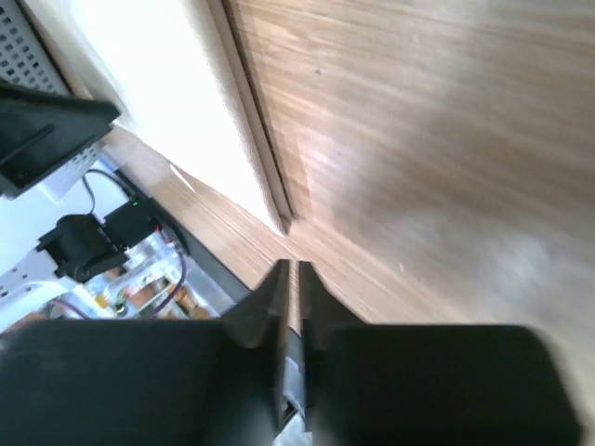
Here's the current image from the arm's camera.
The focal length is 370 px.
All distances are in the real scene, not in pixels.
Q: How far is the spot at pixel [98, 424] away from the spot at pixel [416, 319]?
A: Roughly 150 mm in a straight line.
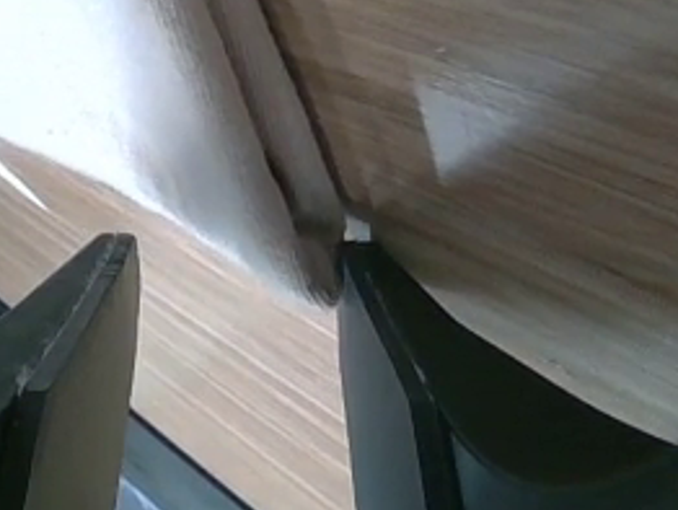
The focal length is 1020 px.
Q: How far is the spot at pixel [601, 366] away from the spot at pixel [529, 53]?
A: Roughly 48 mm in a straight line.
